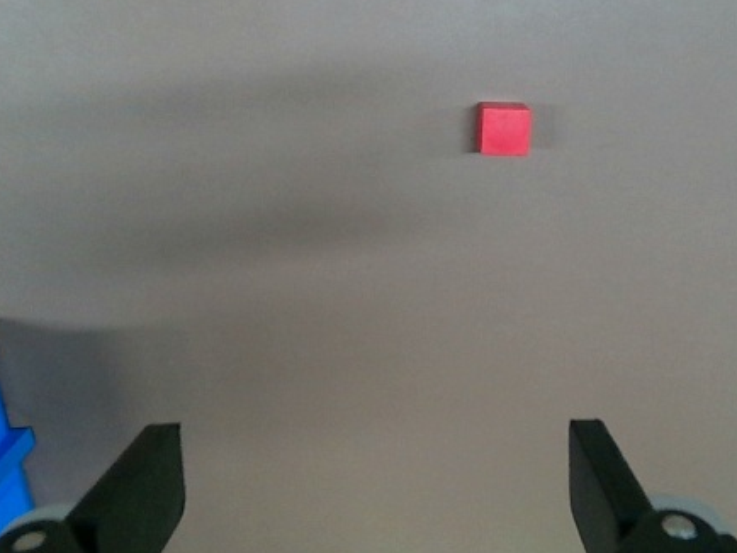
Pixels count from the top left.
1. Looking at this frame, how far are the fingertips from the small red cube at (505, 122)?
13.8 inches
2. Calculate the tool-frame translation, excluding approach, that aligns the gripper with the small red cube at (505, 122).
right 3.0 inches; up 2.9 inches
